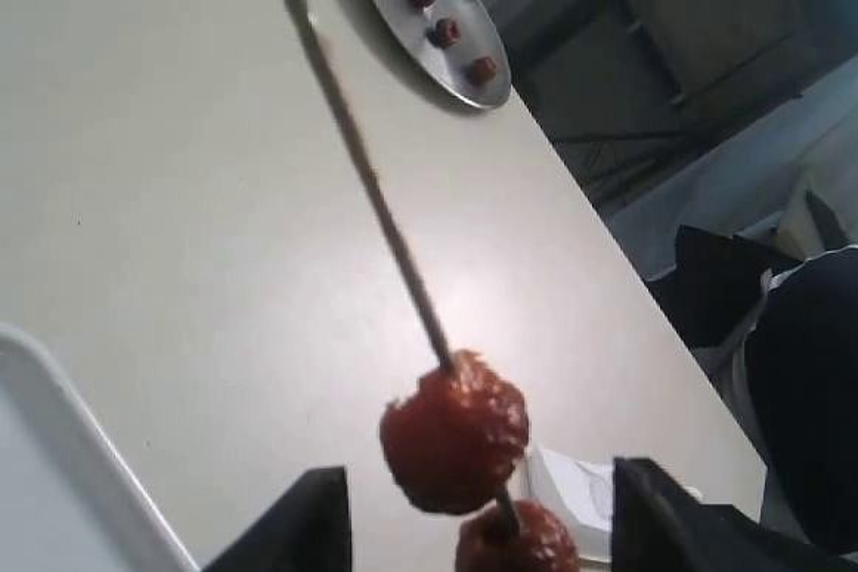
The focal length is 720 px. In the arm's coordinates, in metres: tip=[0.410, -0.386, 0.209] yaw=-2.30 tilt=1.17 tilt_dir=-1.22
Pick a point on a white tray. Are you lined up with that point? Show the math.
White tray: pixel (90, 553)
Going straight down, the gripper lands at: (480, 515)
Gap right in the picture ~ 0.025 m (measured parallel to the ground, though from here the point appears left of the landing spot)
Gap up in the picture ~ 0.044 m (measured parallel to the ground, though from here the point appears below the landing spot)
Picture right, in the arm's axes = (cos(yaw), sin(yaw)) = (cos(-2.30), sin(-2.30)) = (-0.666, -0.746)
Picture up, in the arm's axes = (-sin(yaw), cos(yaw)) = (0.746, -0.666)
Move = gap right * picture right + gap up * picture up = 0.025 * (-0.666, -0.746) + 0.044 * (0.746, -0.666) = (0.016, -0.048) m
Goal = tip + move = (0.410, -0.386) + (0.016, -0.048) = (0.426, -0.434) m
Length of the move = sqrt(0.016**2 + (-0.048)**2) = 0.051 m
Lined up (within 0.02 m)? 0.051 >= 0.02, so no
